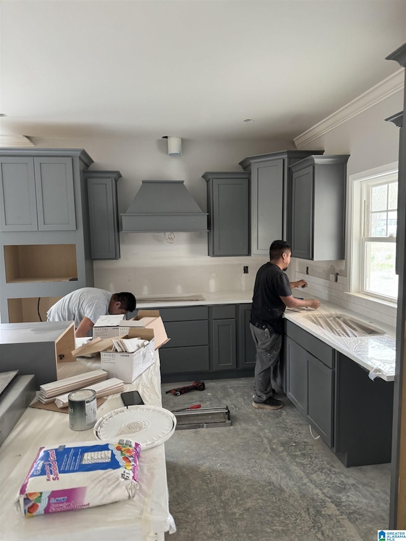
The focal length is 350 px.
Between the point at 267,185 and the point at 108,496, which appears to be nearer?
the point at 108,496

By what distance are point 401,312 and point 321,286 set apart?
2.31 meters

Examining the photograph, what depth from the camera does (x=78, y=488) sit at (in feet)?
3.02

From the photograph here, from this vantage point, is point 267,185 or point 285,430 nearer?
point 285,430

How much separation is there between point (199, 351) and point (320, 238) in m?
1.75

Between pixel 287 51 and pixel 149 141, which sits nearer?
pixel 287 51

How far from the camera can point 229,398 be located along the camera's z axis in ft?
11.5

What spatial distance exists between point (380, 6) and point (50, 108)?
2583 millimetres

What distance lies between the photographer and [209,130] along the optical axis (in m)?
3.87

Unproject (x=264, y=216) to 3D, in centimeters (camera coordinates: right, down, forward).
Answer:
(69, -61, 396)

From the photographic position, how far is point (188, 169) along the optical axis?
4320 mm

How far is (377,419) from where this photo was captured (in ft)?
7.91

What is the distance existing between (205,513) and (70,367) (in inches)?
45.8

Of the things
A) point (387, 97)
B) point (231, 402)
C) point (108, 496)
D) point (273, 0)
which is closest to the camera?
point (108, 496)

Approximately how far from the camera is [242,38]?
2037 mm

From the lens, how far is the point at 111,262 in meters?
4.28

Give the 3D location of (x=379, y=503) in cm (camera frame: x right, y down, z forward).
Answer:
(104, 138, 209)

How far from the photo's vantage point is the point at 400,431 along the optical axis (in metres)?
1.57

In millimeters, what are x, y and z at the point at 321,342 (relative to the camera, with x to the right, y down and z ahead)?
(866, 525, 2580)

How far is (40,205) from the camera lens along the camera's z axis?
3.62 m

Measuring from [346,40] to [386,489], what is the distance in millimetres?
2752

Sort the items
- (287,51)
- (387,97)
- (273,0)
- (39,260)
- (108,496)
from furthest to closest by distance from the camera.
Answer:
(39,260)
(387,97)
(287,51)
(273,0)
(108,496)

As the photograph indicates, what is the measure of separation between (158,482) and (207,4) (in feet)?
6.71
